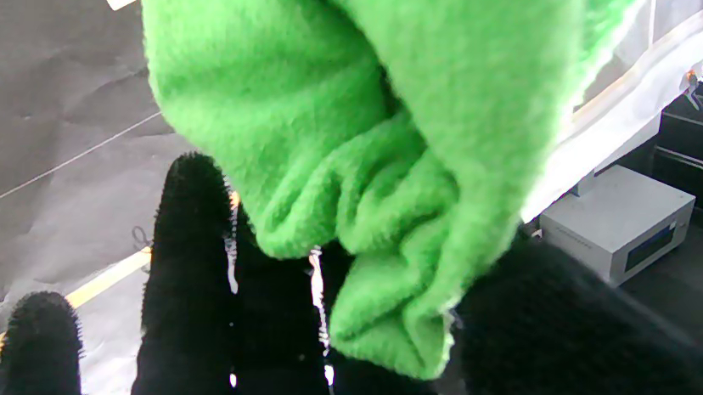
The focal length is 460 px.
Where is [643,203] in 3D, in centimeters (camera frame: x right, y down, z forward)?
(128.7, 2.7, 226.9)

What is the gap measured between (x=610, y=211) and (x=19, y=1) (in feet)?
7.90

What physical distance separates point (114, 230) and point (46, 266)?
0.08 m

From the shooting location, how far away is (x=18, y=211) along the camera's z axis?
0.45m

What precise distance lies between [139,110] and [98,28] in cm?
9.0

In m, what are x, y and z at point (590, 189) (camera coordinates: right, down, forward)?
(1.127, -0.035, 2.404)

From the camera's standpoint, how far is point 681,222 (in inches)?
90.41

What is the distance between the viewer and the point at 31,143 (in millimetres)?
434

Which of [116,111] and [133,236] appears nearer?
[116,111]

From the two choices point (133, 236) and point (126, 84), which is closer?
point (126, 84)

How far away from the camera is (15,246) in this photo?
45.7 cm

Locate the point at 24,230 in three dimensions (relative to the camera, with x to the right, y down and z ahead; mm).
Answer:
(-354, 36, 456)

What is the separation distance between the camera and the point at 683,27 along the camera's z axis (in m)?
1.20

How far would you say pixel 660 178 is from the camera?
8.882 ft

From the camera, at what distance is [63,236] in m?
0.48

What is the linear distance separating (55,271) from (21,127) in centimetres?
16.7

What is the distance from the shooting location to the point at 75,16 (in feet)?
1.38

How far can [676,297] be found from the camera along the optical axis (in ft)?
8.19

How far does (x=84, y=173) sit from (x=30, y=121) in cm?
7.5

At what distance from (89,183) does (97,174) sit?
13 mm
